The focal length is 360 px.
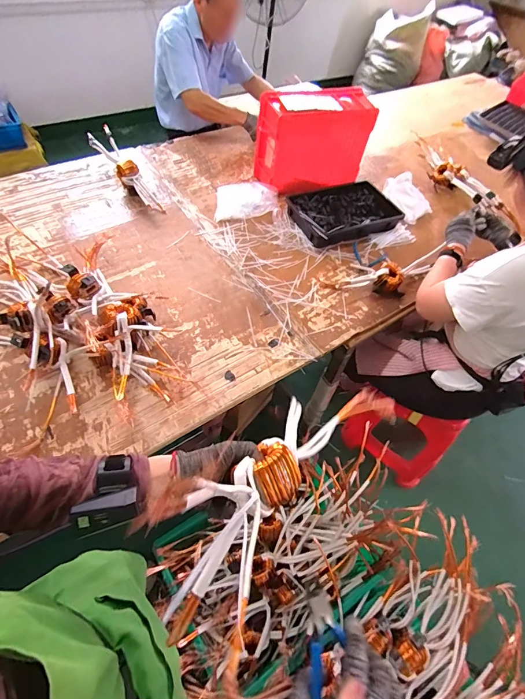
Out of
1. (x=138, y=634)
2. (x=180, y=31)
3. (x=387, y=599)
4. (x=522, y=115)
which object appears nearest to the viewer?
(x=138, y=634)

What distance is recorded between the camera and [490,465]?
5.415 feet

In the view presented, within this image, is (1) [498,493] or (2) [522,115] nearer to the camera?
(1) [498,493]

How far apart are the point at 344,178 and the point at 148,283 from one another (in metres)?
0.86

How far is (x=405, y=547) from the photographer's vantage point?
973 mm

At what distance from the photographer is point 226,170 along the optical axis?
4.763ft

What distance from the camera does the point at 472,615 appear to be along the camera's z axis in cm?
88.8

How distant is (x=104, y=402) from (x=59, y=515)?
46.5 centimetres

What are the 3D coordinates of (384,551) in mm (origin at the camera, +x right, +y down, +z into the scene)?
(333, 554, 995)

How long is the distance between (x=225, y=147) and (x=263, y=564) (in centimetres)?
155.7

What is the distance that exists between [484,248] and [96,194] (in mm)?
1316

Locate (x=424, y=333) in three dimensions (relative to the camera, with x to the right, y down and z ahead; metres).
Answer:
(0.519, -0.053, 1.170)

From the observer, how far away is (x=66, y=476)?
40.1 cm

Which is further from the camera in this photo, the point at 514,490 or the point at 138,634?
the point at 514,490

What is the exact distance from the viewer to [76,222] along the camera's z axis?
1.20m

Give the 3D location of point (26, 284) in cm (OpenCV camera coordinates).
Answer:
(-60.5, -16.7, 93.5)

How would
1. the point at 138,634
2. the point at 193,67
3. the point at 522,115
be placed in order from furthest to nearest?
the point at 522,115, the point at 193,67, the point at 138,634

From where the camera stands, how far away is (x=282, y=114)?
1186mm

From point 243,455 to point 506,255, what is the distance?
0.80 m

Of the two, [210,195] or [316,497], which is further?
[210,195]

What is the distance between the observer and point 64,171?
134.2cm

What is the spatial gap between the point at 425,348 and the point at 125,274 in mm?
936

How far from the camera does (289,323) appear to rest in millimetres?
1018
